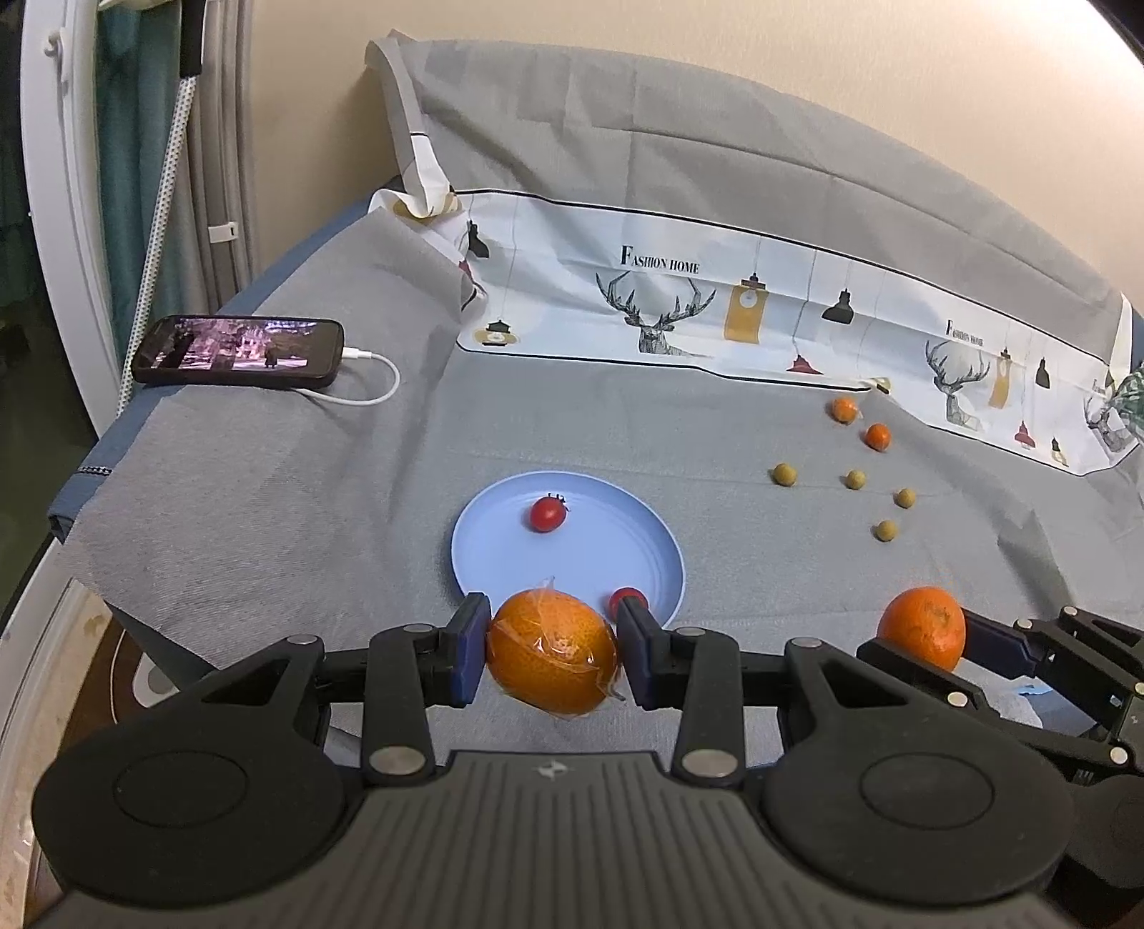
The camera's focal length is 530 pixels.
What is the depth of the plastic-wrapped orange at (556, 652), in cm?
13.2
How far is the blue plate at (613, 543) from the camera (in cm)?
46.8
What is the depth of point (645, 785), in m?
0.056
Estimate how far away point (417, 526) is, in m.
0.453
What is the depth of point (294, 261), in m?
0.461
